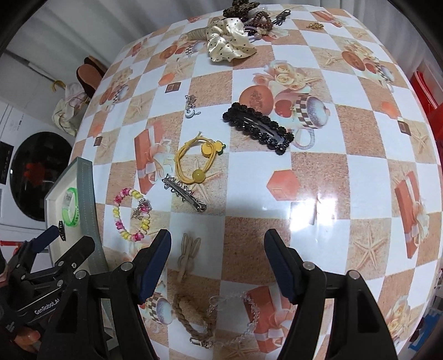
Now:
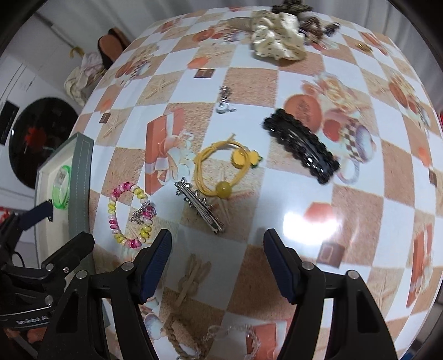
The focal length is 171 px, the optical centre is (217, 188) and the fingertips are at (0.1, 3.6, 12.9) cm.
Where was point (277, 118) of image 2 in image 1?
[233, 111]
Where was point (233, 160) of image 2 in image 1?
[203, 152]
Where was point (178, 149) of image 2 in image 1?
[161, 153]
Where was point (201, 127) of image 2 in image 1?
[176, 132]
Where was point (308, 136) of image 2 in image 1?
[260, 119]
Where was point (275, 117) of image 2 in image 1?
[231, 110]
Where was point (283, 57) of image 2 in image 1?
[234, 57]
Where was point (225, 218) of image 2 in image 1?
[205, 199]
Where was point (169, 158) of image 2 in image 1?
[155, 162]
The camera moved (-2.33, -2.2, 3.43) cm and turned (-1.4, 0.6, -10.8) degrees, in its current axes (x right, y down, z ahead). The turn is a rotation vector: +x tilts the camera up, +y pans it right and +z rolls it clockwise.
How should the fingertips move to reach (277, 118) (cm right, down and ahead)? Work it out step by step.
Same point in image 1: (233, 111)
Lens distortion: too large to triangulate
Depth ~ 14.3 cm
Right of the camera ~ 5.7 cm
Down from the camera ~ -6.6 cm
From the fingertips = (right, down, depth) - fingertips = (5.7, -6.6, 14.3) - (0.1, 3.6, 12.9) = (5.6, -10.2, 1.4) cm
Would the fingertips close on that exact spot? no
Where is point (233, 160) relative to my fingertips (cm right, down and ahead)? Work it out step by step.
Same point in image 1: (203, 152)
Lens distortion: small
Without the rotation = (203, 152) rotated by (1.4, -0.6, 10.8) degrees = (209, 145)
Disparity in x = 209 - 233 = -24 px
Pixels from centre = 209 - 217 = -8 px
Depth = (focal length * move right - pixels from centre * move ahead) / disparity = (171 * (-2.33) - (-8) * 3.43) / (-24) = (-398.43 - (-27.44)) / (-24) = -370.99 / (-24) = 15.5 cm
Right of the camera = (x - centre x) * depth / focal length = (233 - 217) * 15.5 / 171 = 1.5 cm
Down from the camera = (y - centre y) * depth / focal length = (160 - 188) * 15.5 / 171 = -2.5 cm
From the fingertips = (right, down, depth) - fingertips = (1.5, -2.5, 15.5) - (0.1, 3.6, 12.9) = (1.4, -6.1, 2.6) cm
Would the fingertips close on that exact spot? no
